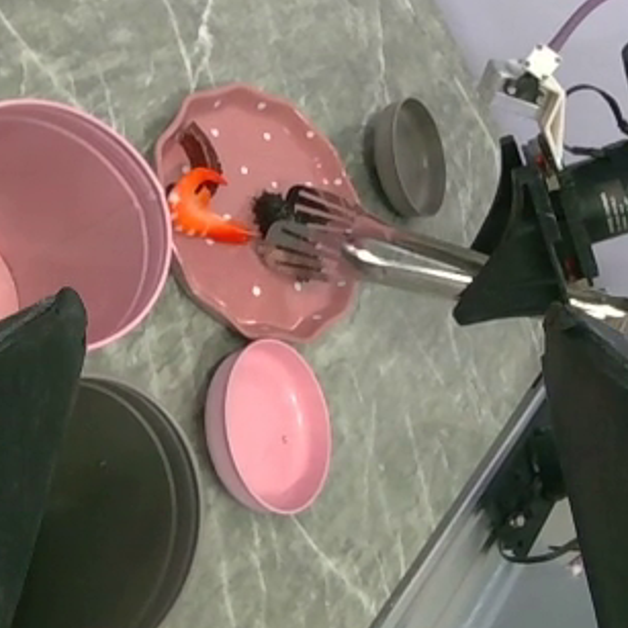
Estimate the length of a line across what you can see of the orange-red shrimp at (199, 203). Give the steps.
Physical size ≈ 5.3 cm
Endpoints: (185, 176), (221, 242)
Size in the image = sqrt((221 - 185)^2 + (242 - 176)^2) = 75 px
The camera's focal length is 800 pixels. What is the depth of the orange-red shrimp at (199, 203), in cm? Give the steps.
Distance from the camera = focal length * physical size / size in the image = 800 * 5.3 / 75 = 56.5 cm
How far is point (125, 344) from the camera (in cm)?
49.3
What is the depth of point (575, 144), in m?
0.938
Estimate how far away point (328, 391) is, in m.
0.603
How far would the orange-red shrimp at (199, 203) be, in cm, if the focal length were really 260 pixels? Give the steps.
Distance from the camera = focal length * physical size / size in the image = 260 * 5.3 / 75 = 18.4 cm
